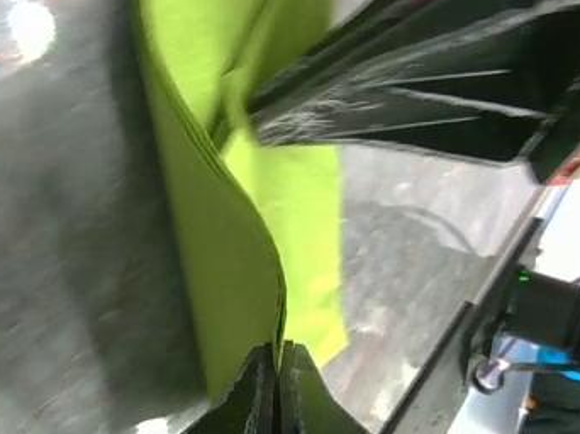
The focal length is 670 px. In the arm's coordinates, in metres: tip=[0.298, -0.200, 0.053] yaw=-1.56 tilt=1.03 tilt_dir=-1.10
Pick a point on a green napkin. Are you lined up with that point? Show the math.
Green napkin: pixel (231, 9)
Spot straight below the gripper: (123, 298)
Offset right in the image ≈ 0.046 m
Offset up in the image ≈ 0.067 m
Image right, in the arm's axes = (cos(yaw), sin(yaw)) = (cos(-1.56), sin(-1.56)) = (0.011, -1.000)
Image up, in the arm's axes = (-sin(yaw), cos(yaw)) = (1.000, 0.011)
Move = offset right × image right + offset up × image up = 0.046 × (0.011, -1.000) + 0.067 × (1.000, 0.011) = (0.068, -0.045) m
Goal = tip + move = (0.298, -0.200) + (0.068, -0.045) = (0.366, -0.245) m
Distance to move = √(0.068² + (-0.045)²) = 0.082 m
Lined up (within 0.02 m)? 0.082 ≥ 0.02, so no
